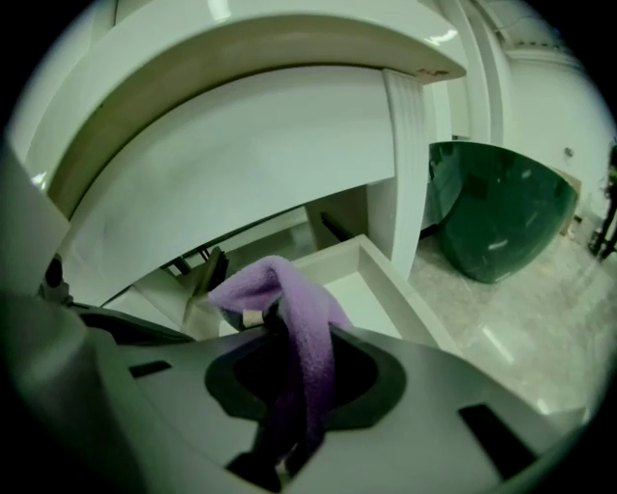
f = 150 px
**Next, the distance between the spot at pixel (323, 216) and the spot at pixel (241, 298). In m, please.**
The estimated distance from the spot at pixel (241, 298) to the spot at pixel (323, 216) is 0.276 metres.

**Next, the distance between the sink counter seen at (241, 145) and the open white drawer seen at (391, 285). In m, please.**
The estimated distance from the open white drawer seen at (391, 285) to the sink counter seen at (241, 145) is 0.164 metres.

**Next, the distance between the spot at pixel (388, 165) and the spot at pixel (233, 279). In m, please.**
The estimated distance from the spot at pixel (233, 279) to the spot at pixel (388, 165) is 0.156 metres.

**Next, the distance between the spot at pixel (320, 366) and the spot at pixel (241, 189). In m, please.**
The estimated distance from the spot at pixel (241, 189) to the spot at pixel (320, 366) is 0.121 metres.

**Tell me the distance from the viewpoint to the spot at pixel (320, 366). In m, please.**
The depth of the spot at pixel (320, 366) is 0.075 metres.

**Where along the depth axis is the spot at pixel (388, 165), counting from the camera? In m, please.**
The spot at pixel (388, 165) appears at a camera distance of 0.104 metres.

